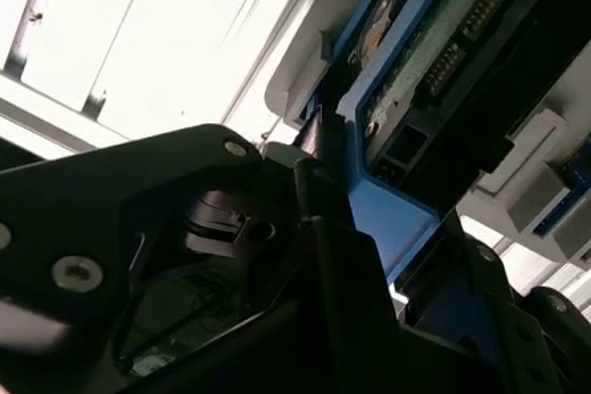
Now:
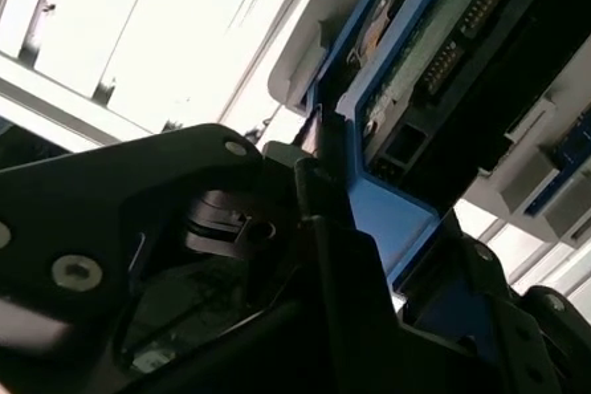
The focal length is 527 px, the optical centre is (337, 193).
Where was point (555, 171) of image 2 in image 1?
[566, 190]
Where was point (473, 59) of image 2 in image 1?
moved
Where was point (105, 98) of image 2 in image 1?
[95, 111]
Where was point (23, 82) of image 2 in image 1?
[9, 95]
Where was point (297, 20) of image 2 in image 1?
[297, 29]
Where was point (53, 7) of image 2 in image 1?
[40, 16]
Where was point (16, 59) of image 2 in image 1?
[2, 70]
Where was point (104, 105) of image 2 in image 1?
[94, 118]
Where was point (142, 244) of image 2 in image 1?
on the gripper
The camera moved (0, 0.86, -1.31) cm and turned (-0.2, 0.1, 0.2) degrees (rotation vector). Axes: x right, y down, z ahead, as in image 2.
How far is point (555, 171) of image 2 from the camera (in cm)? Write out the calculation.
In image 1: (566, 190)
Lens distortion: small
Corrected for the turn = (566, 190) rotated by (0.2, -0.1, -0.2) degrees = (565, 187)
Shift in y = 187 - 171 = 16 px
Pixels from centre = 187 - 193 = -6 px
Depth = (focal length · move down - pixels from centre · move ahead) / shift = (527 · 0.86 - (-6) · (-1.31)) / 16 = (453.22 - 7.86) / 16 = 445.36 / 16 = 27.8 cm
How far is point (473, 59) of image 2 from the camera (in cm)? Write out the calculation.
In image 1: it moved, so can't triangulate
Depth ≈ 11.8 cm
